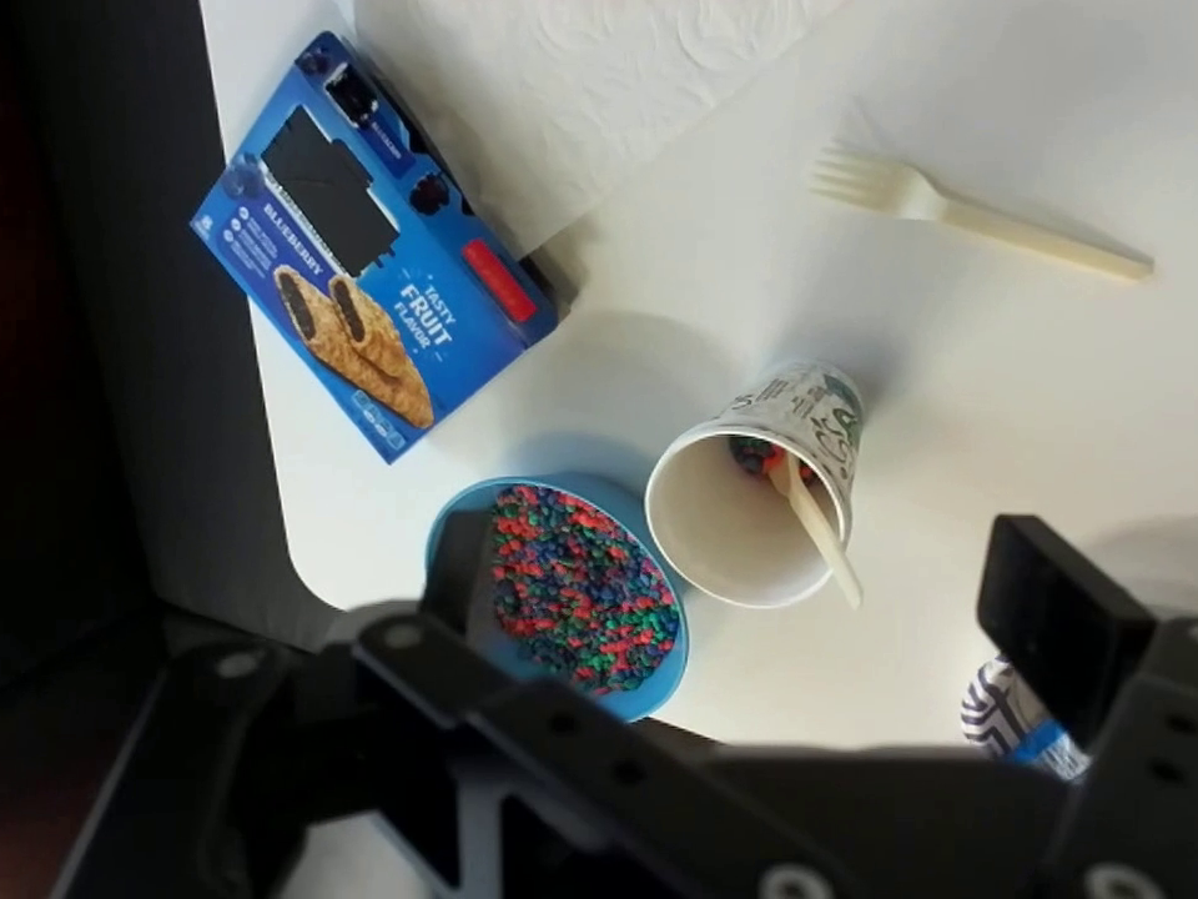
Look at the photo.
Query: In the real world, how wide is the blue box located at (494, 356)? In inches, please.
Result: roughly 7.8 in
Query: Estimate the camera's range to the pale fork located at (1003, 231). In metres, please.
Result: 0.411 m or so.
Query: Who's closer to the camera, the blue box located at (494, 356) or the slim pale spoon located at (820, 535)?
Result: It looks like the slim pale spoon is nearer.
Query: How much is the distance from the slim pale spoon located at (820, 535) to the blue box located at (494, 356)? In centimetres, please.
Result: Roughly 21.6 cm in a straight line.
